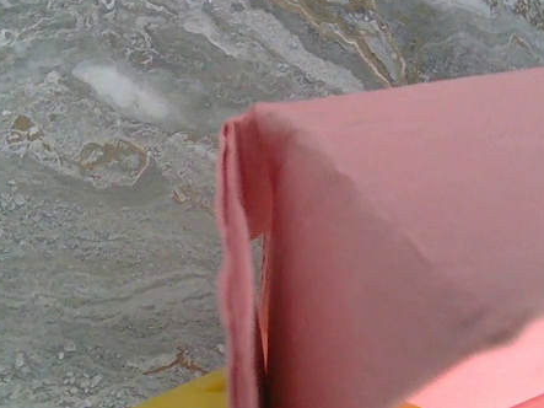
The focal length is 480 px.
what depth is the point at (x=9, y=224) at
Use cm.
14.4
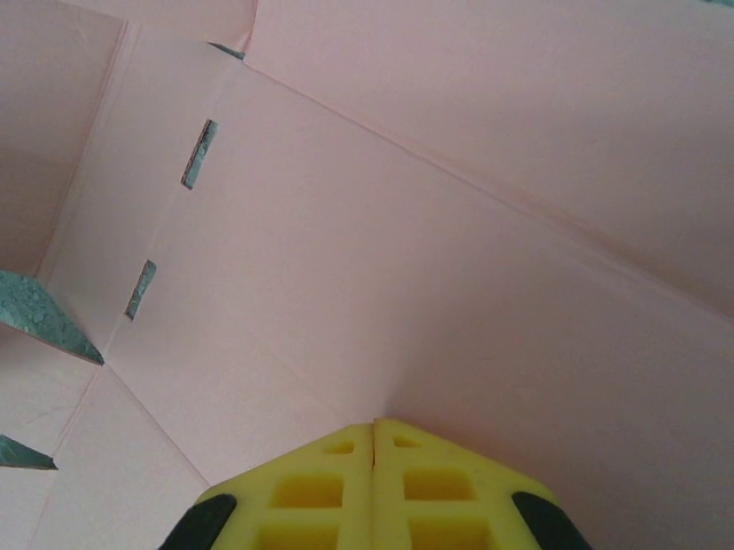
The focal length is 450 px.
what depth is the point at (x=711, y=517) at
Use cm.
7.1
